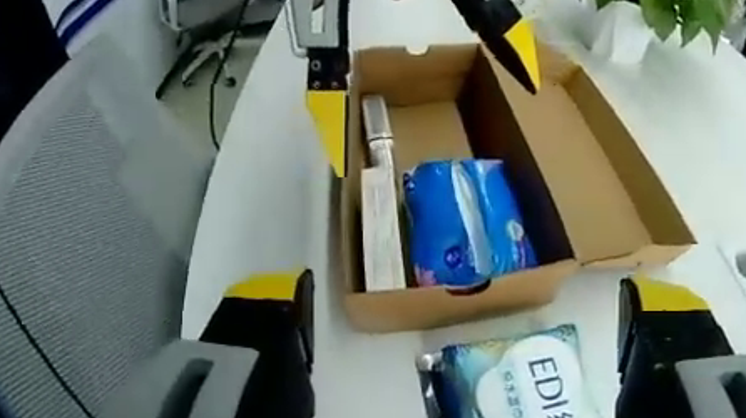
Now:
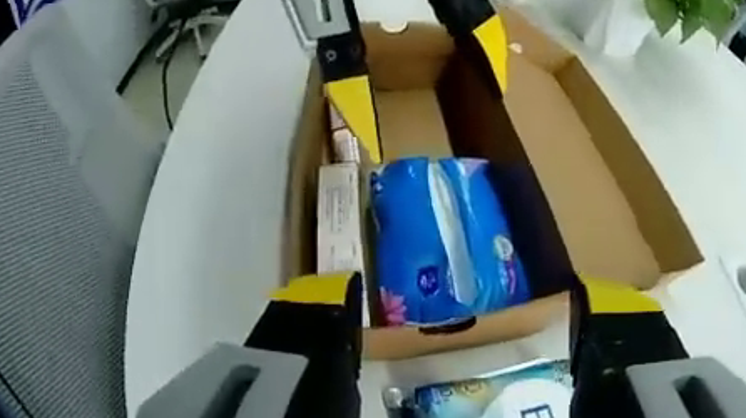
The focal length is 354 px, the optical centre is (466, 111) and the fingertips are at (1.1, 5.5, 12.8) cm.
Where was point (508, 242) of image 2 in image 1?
[519, 226]
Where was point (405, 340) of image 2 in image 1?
[434, 300]
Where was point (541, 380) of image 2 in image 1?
[546, 338]
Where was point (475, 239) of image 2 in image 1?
[492, 224]
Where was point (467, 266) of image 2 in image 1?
[485, 245]
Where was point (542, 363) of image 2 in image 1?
[550, 328]
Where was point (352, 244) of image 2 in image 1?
[391, 230]
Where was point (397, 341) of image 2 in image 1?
[428, 303]
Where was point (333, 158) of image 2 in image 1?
[370, 162]
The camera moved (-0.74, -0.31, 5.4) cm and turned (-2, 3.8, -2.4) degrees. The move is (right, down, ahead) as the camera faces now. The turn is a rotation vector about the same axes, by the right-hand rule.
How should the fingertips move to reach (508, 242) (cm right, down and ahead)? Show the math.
In image 1: (519, 226)
Lens distortion: small
Without the rotation = (519, 226) rotated by (2, -3.8, 2.4) degrees = (490, 213)
Disparity in y = 213 - 242 = -29 px
Pixels from centre = 213 - 111 = 102 px
Depth = (focal length * move down - pixels from centre * move ahead) / disparity = (354 * (-0.31) - 102 * 5.4) / (-29) = (-109.74 - 550.8) / (-29) = -660.54 / (-29) = 22.8 cm
Right of the camera ≈ 2.9 cm
Down from the camera ≈ 8.9 cm
From the fingertips = (right, down, depth) - fingertips = (2.9, 8.9, 22.8) - (1.1, 5.5, 12.8) = (1.8, 3.4, 10.0) cm
Between the fingers? no
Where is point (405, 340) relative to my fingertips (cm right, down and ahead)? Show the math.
In image 1: (434, 300)
Lens distortion: too large to triangulate
Depth ≈ 15.2 cm
Right of the camera ≈ -3.1 cm
Down from the camera ≈ 11.7 cm
From the fingertips = (right, down, depth) - fingertips = (-3.1, 11.7, 15.2) - (1.1, 5.5, 12.8) = (-4.2, 6.2, 2.4) cm
Between the fingers? no
